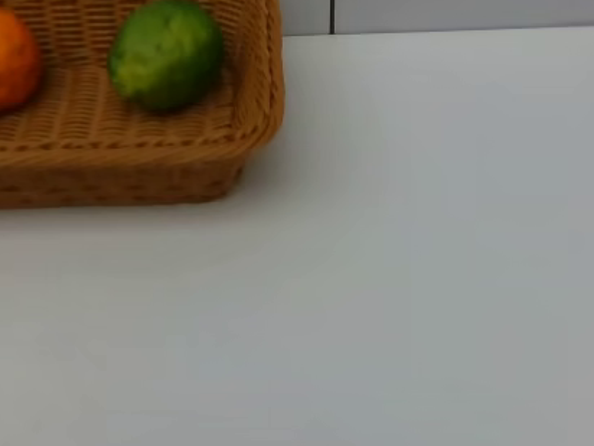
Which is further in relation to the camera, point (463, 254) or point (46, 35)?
point (46, 35)

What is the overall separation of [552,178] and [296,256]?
0.18 metres

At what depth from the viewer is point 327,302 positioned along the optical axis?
49.4cm

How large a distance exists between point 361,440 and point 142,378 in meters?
0.12

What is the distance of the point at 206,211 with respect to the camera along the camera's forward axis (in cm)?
55.1

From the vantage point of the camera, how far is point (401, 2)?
68.5 centimetres

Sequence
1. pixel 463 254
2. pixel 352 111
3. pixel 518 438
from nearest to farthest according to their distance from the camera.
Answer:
pixel 518 438 → pixel 463 254 → pixel 352 111

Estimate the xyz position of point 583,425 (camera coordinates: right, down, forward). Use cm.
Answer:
(14.3, 10.1, 43.2)

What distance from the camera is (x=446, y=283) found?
504 mm

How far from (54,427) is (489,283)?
0.831ft

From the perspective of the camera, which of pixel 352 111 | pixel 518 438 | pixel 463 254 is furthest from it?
pixel 352 111

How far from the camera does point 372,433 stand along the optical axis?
1.406 feet

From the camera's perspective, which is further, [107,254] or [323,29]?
[323,29]

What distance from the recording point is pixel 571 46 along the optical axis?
68.8 cm

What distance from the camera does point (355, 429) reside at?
1.411 feet

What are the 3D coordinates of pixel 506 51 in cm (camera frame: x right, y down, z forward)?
(16.2, -13.2, 68.5)

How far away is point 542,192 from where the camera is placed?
56.2 cm

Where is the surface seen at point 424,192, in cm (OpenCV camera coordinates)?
(8.2, -1.9, 56.4)

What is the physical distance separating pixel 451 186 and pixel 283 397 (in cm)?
19.9

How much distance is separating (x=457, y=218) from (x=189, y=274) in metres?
0.17

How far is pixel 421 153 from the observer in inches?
23.34

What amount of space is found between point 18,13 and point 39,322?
256mm

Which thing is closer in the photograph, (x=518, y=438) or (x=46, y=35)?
(x=518, y=438)
